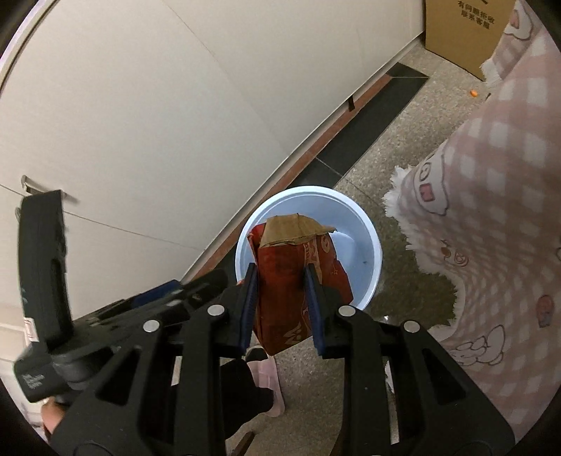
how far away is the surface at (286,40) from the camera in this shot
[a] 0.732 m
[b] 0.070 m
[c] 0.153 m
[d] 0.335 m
[d] 0.335 m
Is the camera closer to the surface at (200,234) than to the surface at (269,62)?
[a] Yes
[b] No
[b] No
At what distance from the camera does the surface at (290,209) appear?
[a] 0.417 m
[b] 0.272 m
[a] 0.417 m
